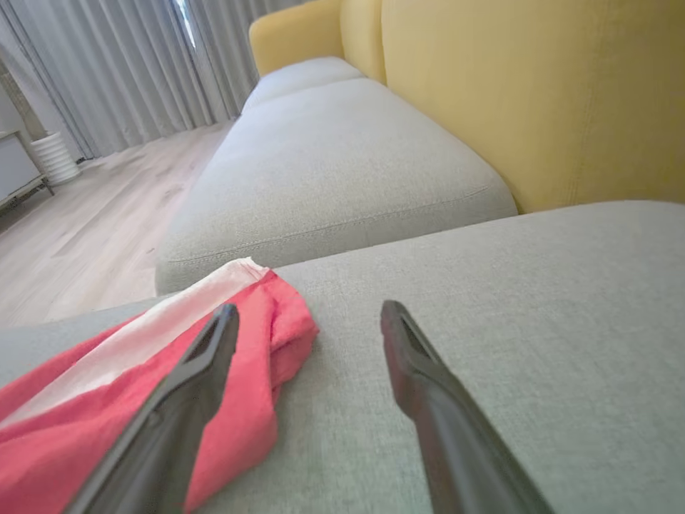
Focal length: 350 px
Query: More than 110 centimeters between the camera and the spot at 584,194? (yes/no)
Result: No.
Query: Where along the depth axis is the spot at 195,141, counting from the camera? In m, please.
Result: 2.773
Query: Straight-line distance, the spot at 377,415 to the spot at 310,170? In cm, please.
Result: 46.9
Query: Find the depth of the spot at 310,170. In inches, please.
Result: 23.3
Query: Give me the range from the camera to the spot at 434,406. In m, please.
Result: 0.073
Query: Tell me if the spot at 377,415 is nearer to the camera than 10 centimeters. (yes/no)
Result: No.
